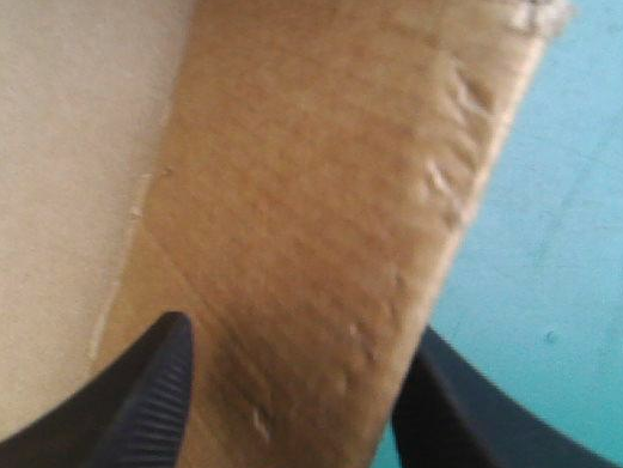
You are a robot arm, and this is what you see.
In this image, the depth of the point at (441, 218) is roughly 92 mm.
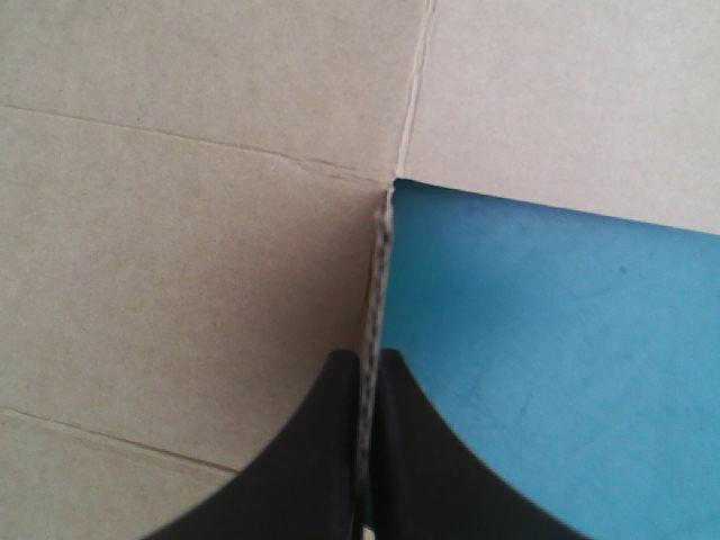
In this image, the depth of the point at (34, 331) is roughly 195 mm.
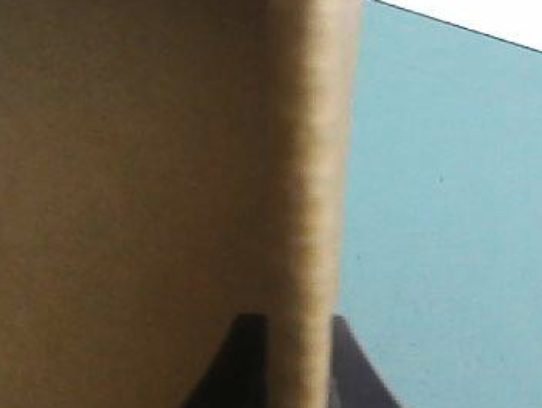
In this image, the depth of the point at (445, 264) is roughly 496 mm.
